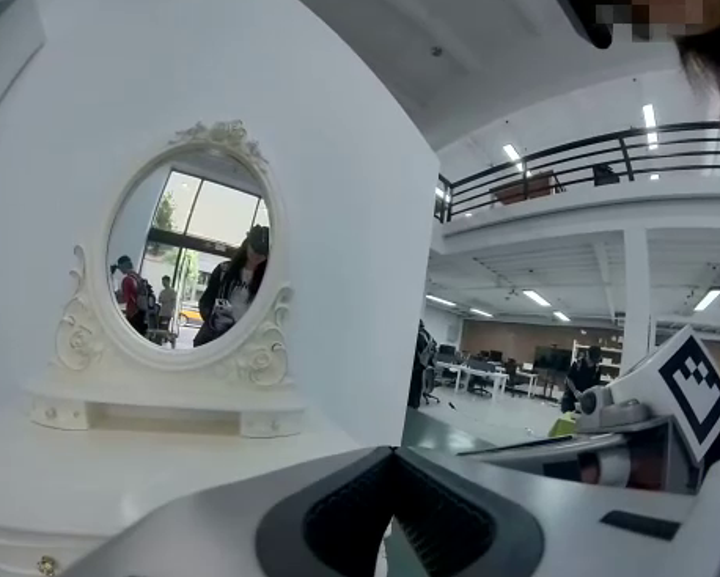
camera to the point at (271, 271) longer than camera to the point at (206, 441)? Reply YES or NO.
YES
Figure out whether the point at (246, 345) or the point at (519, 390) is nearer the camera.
Looks like the point at (246, 345).
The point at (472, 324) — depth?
Its depth is about 4460 mm.
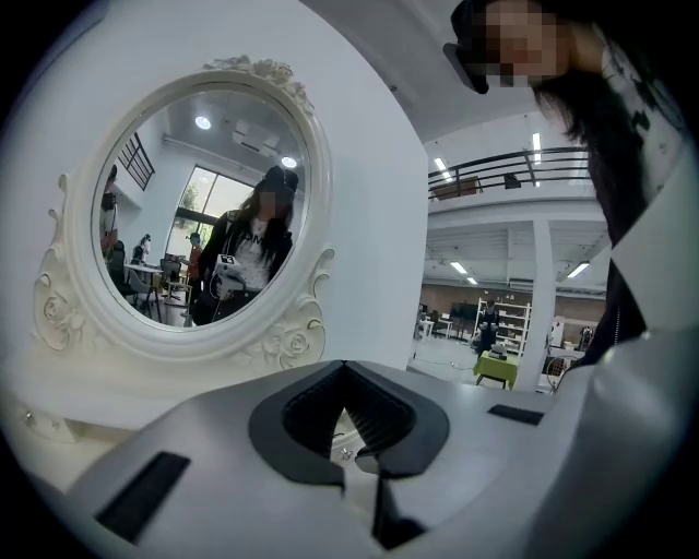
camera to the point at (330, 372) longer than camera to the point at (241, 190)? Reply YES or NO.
NO
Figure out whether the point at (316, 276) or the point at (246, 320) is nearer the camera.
Looks like the point at (246, 320).
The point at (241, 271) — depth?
Its depth is about 283 mm.
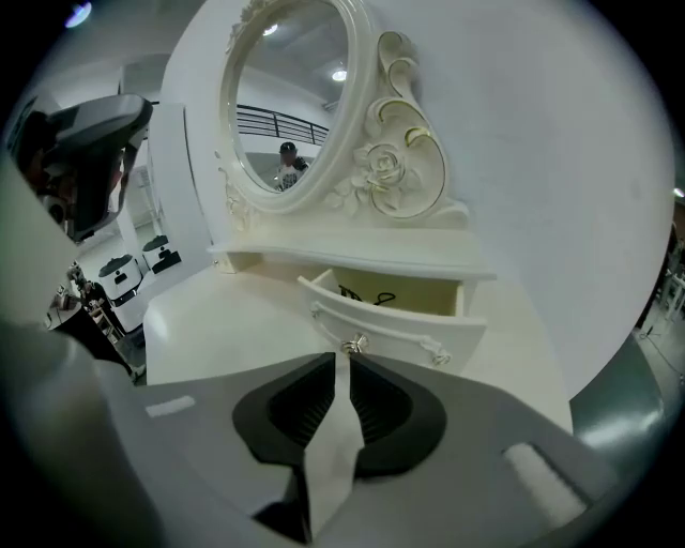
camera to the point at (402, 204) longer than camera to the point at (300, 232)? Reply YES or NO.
NO
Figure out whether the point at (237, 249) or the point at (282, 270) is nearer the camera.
Looks like the point at (237, 249).
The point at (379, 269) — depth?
Its depth is about 141 mm.
